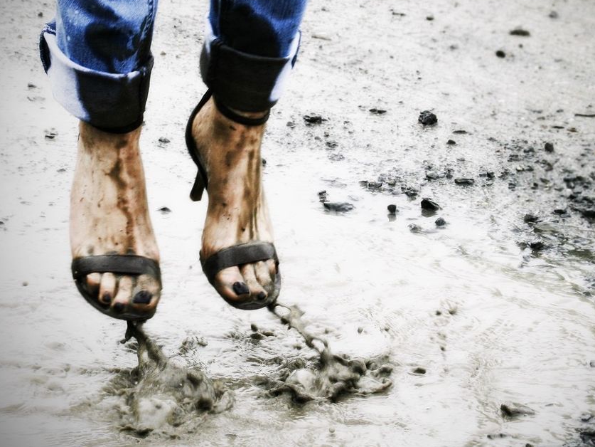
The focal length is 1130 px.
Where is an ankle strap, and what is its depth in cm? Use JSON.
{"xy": [240, 117], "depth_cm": 114.5}
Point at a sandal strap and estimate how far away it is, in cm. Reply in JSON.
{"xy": [116, 266], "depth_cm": 110.4}
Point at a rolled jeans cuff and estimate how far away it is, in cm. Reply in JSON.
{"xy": [94, 88], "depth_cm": 105.6}
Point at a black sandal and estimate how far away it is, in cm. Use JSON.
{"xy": [236, 250], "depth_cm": 115.2}
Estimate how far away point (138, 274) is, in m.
1.109
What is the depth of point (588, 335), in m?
1.257
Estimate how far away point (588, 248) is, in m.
1.414
